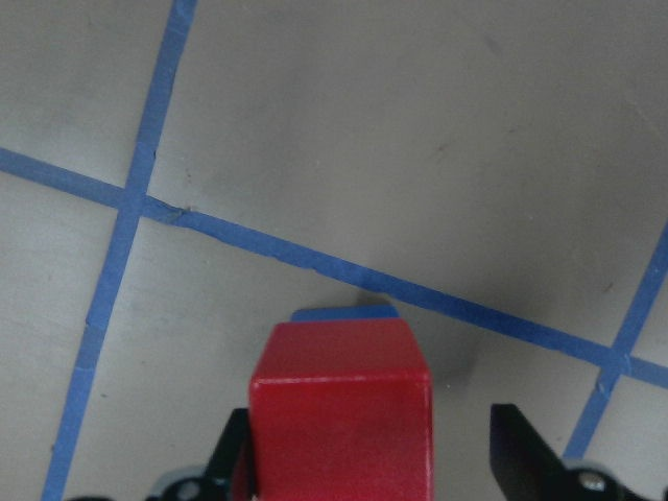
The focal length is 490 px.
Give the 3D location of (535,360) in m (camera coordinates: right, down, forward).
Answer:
(0.095, 0.052, 0.230)

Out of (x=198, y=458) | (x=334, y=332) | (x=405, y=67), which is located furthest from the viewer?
(x=198, y=458)

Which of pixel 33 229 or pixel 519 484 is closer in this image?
pixel 519 484

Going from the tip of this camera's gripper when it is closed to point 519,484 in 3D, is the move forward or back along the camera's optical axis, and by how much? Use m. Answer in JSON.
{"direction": "back", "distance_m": 0.034}

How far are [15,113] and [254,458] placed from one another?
18.2 cm

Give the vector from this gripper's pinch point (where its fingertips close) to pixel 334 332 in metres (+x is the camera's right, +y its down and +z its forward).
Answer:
(-0.012, -0.028, 0.013)

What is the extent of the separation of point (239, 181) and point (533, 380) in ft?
0.547

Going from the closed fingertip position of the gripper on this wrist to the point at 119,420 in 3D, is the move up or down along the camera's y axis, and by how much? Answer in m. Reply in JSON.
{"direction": "down", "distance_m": 0.025}

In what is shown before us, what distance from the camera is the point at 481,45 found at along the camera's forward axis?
0.207m

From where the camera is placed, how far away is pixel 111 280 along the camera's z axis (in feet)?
0.734

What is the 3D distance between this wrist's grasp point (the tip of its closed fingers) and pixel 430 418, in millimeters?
24

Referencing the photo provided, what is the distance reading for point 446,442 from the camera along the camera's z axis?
237mm

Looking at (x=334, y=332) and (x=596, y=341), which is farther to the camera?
(x=596, y=341)

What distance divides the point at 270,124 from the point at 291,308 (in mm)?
84

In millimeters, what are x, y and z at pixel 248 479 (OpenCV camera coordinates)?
(-25, 65, 137)

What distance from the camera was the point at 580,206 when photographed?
218mm

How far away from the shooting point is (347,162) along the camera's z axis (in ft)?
0.706

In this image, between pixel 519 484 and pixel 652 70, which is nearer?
pixel 519 484

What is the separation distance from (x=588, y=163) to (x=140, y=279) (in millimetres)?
209

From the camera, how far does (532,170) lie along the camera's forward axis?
0.216 metres

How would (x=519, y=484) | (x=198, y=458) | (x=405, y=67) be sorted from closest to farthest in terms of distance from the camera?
(x=519, y=484) < (x=405, y=67) < (x=198, y=458)

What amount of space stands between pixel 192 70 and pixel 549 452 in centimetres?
19.3

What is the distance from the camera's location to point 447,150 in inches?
8.45

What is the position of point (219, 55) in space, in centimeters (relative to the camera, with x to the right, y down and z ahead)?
(-5.0, -8.4, 20.8)

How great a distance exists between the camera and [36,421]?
0.235 meters

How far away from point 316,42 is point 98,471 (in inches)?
9.01

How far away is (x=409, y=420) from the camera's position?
0.141m
